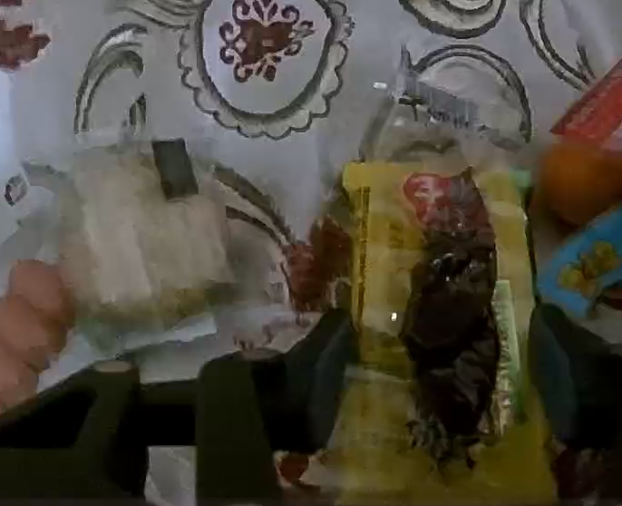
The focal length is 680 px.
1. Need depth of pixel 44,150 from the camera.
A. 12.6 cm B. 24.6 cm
B.
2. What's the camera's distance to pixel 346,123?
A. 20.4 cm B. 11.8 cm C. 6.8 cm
A.
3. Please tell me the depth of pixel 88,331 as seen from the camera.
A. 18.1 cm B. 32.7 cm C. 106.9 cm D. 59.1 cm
A.
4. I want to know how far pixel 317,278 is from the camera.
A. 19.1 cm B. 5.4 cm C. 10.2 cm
A.
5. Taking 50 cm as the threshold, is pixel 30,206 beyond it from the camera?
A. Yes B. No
B.
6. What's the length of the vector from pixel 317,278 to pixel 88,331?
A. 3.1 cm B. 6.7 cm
B.
